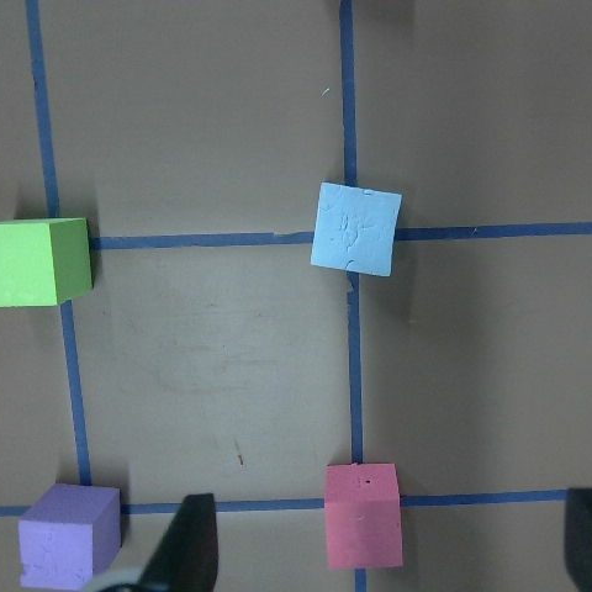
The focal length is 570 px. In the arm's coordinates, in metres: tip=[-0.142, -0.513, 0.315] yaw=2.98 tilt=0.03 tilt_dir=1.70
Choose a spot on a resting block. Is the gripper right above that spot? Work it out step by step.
Resting block: at (69, 533)
Spot straight below the gripper: (356, 311)
Offset right in the picture ~ -0.236 m
Offset up in the picture ~ -0.167 m
Picture right, in the arm's axes = (cos(yaw), sin(yaw)) = (cos(2.98), sin(2.98)) = (-0.987, 0.161)
Picture up, in the arm's axes = (-sin(yaw), cos(yaw)) = (-0.161, -0.987)
Move = offset right * picture right + offset up * picture up = -0.236 * (-0.987, 0.161) + (-0.167) * (-0.161, -0.987) = (0.260, 0.127) m
New position = tip + move = (-0.142, -0.513) + (0.260, 0.127) = (0.118, -0.386) m
Length of the move = sqrt(0.260**2 + 0.127**2) = 0.289 m
Lined up (within 0.02 m)? 0.289 >= 0.02, so no
